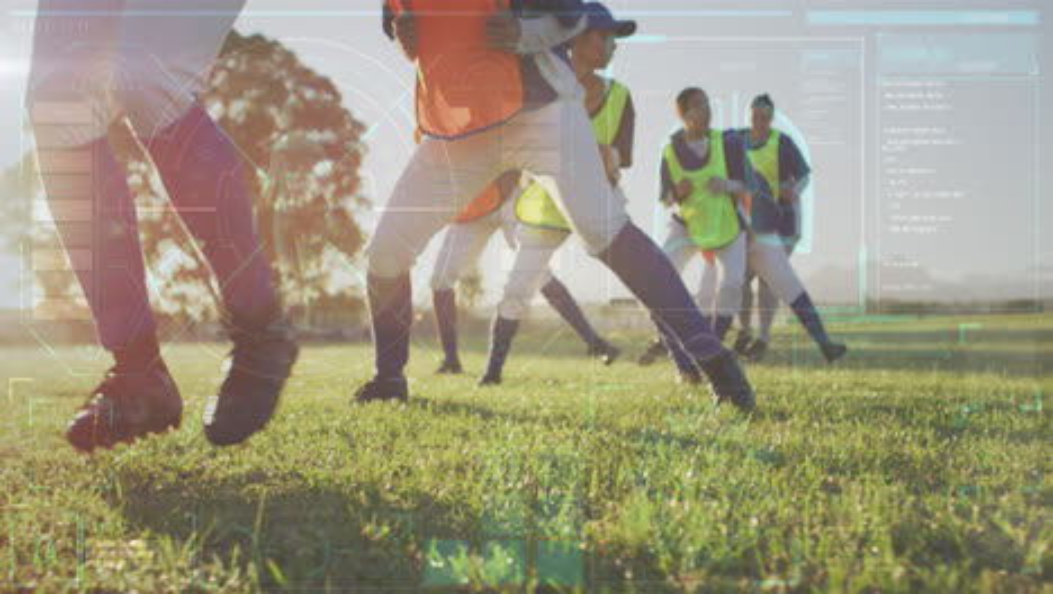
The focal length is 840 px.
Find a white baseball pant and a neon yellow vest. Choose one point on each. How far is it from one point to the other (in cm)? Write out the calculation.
White baseball pant: at (480, 165), depth ≈ 192.4 cm
Neon yellow vest: at (604, 131), depth ≈ 292.6 cm
Gap across the image ≈ 46.3 cm
Depth gap = 292.6 - 192.4 = 100.2 cm
Total distance = √(gap across the image² + depth gap²) = √(46.3² + 100.2²) = 110.4 cm
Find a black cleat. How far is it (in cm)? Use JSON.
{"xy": [250, 381], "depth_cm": 167.8}
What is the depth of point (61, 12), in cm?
155.7
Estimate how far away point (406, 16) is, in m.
1.762
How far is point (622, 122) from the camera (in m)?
2.973
